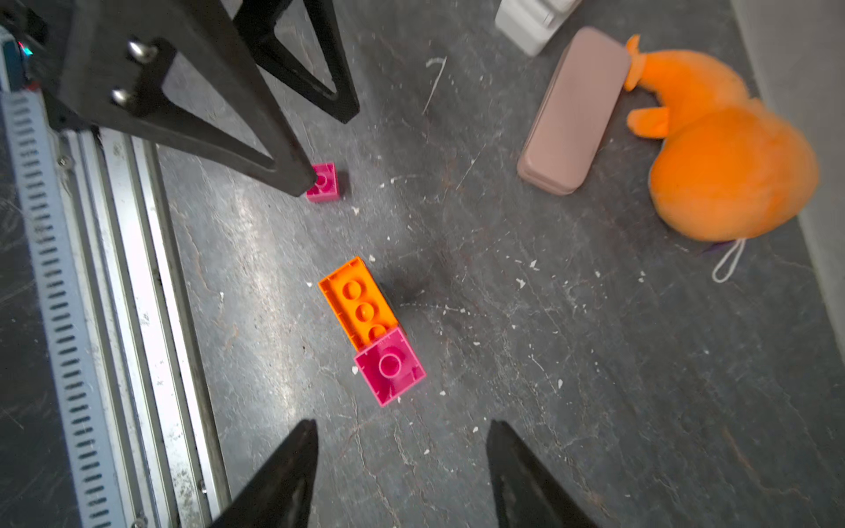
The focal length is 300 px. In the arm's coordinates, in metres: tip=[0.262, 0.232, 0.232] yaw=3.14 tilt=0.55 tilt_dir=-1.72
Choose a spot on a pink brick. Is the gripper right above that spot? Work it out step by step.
Pink brick: at (388, 364)
Where the gripper would land: (396, 368)
Error right in the image ~ -0.004 m
Error up in the image ~ 0.002 m
Image right, in the arm's axes = (cos(yaw), sin(yaw)) = (cos(3.14), sin(3.14)) = (-1.000, 0.002)
Image up, in the arm's axes = (-sin(yaw), cos(yaw)) = (-0.002, -1.000)
Move = error right * image right + error up * image up = -0.004 * (-1.000, 0.002) + 0.002 * (-0.002, -1.000) = (0.004, -0.002) m
Goal = tip + move = (0.262, 0.232) + (0.004, -0.002) = (0.266, 0.230) m
Length of the move = sqrt(0.004**2 + (-0.002)**2) = 0.004 m
Lined up (within 0.02 m)? 0.004 < 0.02, so yes
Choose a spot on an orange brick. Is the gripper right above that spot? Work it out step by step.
Orange brick: at (350, 290)
Where the gripper would land: (396, 368)
Error right in the image ~ -0.029 m
Error up in the image ~ 0.042 m
Image right, in the arm's axes = (cos(yaw), sin(yaw)) = (cos(3.14), sin(3.14)) = (-1.000, 0.002)
Image up, in the arm's axes = (-sin(yaw), cos(yaw)) = (-0.002, -1.000)
Move = error right * image right + error up * image up = -0.029 * (-1.000, 0.002) + 0.042 * (-0.002, -1.000) = (0.029, -0.042) m
Goal = tip + move = (0.262, 0.232) + (0.029, -0.042) = (0.291, 0.190) m
Length of the move = sqrt(0.029**2 + (-0.042)**2) = 0.051 m
Lined up (within 0.02 m)? 0.051 >= 0.02, so no
